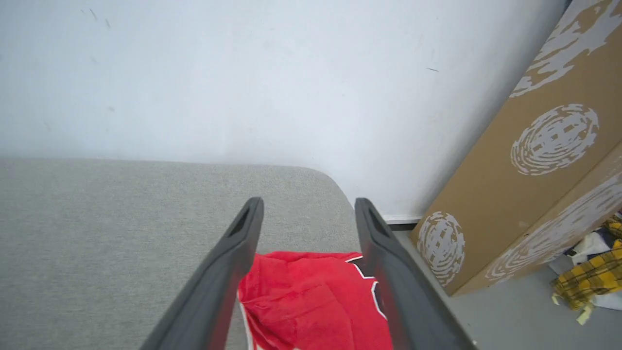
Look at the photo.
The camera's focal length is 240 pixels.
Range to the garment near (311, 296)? 8.6 inches.
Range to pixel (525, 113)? 22.3 inches.
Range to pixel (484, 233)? 25.7 inches.
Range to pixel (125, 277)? 9.4 inches.
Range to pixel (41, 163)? 14.0 inches.
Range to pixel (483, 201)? 25.9 inches.
